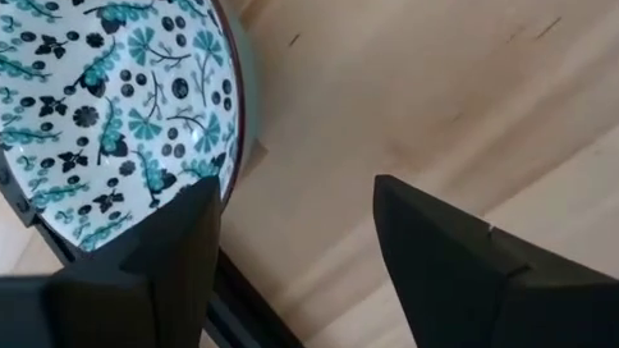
Lining up the fingers on the top patterned bowl at pixel column 115, row 78 means moving them 8 cm left and 1 cm up.
Ignoring sideways offset, the top patterned bowl at pixel column 115, row 78 is ahead of the fingertips along the approach axis by 9 cm.
